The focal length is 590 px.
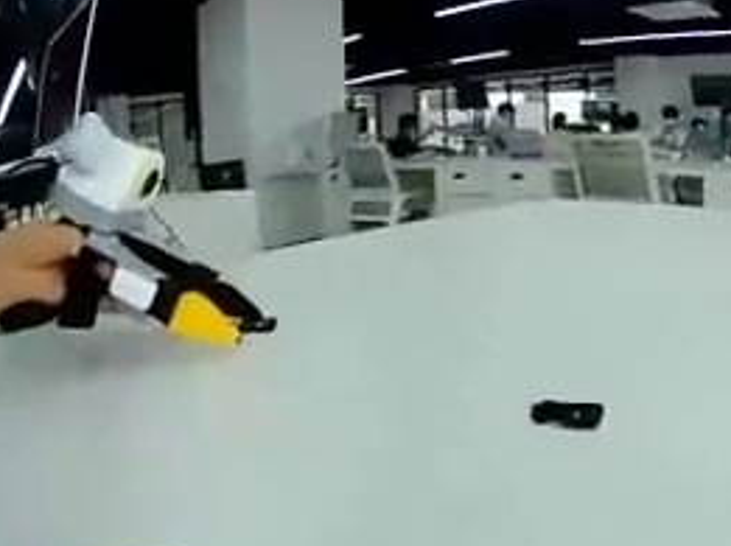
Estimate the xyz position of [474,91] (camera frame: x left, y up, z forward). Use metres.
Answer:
(-0.950, 1.673, 5.146)

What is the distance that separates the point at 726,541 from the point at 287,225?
4998 millimetres

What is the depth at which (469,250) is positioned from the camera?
67.4 centimetres

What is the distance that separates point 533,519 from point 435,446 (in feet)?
0.22

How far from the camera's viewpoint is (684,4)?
13.468 ft

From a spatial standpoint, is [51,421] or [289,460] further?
[51,421]

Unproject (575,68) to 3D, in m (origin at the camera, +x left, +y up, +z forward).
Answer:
(-1.766, 1.822, 4.706)

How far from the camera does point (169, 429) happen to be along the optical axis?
28.7 centimetres

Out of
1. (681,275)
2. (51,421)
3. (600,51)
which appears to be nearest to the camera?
(51,421)

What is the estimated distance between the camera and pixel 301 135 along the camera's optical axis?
5.00 meters

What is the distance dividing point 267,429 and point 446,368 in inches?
4.37

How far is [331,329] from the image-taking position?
0.43 meters

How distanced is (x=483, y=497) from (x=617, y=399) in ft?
0.34

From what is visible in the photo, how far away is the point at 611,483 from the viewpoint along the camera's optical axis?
7.81 inches

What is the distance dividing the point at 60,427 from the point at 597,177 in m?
2.63

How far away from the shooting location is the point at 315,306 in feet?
1.64

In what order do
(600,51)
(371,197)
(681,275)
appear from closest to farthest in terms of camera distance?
1. (681,275)
2. (371,197)
3. (600,51)

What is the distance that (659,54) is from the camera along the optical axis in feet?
14.77

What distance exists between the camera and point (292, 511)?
210 mm

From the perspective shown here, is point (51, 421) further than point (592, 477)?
Yes

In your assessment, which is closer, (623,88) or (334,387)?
(334,387)

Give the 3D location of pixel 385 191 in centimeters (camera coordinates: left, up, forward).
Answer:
(-11.6, 50.8, 368.0)

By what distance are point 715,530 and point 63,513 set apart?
0.835 ft
